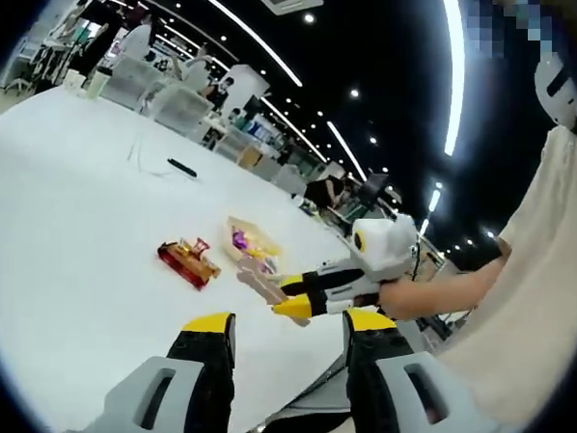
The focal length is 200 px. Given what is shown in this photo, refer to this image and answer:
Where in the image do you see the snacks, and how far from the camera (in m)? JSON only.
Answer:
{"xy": [189, 261], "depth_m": 0.279}

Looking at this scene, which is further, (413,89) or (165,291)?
(413,89)

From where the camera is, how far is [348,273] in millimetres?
263

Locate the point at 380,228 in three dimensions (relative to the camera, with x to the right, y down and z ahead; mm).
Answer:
(110, 14, 226)

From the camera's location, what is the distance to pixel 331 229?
71.08 inches

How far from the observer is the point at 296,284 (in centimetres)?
27.1

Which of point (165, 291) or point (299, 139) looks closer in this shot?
point (165, 291)

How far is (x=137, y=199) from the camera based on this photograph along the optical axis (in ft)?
1.078

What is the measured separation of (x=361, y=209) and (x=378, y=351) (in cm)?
219.3

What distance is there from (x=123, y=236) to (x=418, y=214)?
18.876ft

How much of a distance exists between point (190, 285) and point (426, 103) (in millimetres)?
3393

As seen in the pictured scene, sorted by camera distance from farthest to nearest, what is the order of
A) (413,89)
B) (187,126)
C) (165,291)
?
(413,89)
(187,126)
(165,291)

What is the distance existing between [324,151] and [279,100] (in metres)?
1.876

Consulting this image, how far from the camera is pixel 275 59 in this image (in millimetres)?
3166

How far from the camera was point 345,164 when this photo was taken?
521.0cm

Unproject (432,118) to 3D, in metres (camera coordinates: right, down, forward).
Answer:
(2.231, -1.516, 2.302)

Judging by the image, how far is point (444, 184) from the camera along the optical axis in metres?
3.188

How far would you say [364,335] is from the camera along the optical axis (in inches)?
3.01
